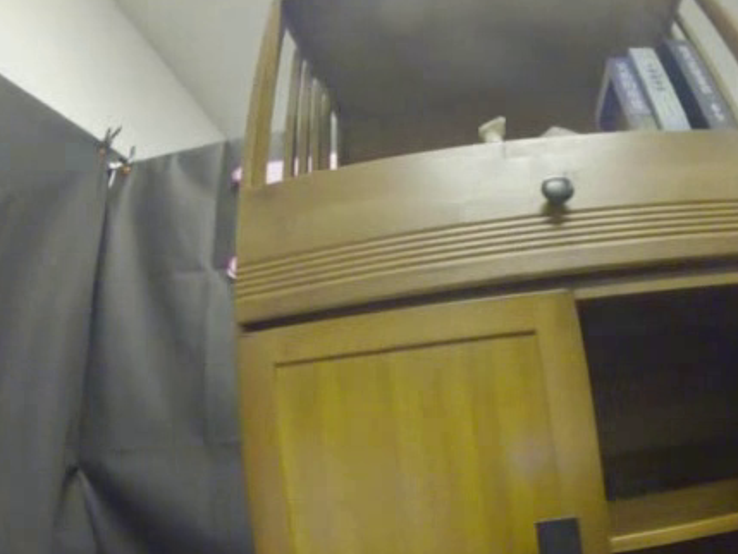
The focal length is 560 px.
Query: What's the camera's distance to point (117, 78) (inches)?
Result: 94 inches.
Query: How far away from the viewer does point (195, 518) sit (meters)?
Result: 0.97 meters.
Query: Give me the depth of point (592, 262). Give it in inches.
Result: 17 inches.
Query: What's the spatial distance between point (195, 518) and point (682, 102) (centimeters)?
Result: 119 centimeters.
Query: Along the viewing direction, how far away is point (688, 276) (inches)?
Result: 17 inches.
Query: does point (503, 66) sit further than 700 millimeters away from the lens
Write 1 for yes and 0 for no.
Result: 1
